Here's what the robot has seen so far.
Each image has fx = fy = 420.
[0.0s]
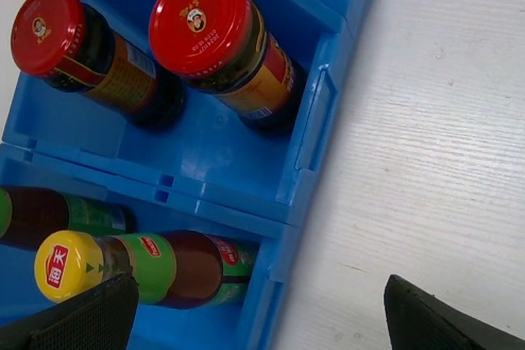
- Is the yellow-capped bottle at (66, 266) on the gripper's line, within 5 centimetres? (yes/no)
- no
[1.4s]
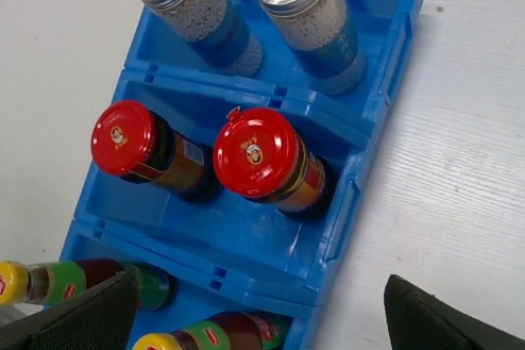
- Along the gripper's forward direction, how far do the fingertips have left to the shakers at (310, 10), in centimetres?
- 23.5 centimetres
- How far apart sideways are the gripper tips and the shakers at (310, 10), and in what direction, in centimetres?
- right: 2.8 centimetres
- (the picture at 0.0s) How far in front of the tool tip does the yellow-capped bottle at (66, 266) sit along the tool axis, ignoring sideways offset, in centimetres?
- 2.4 centimetres
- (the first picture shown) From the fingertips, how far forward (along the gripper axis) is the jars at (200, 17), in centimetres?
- 16.4 centimetres
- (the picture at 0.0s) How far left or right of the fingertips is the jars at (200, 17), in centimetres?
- left: 3.9 centimetres
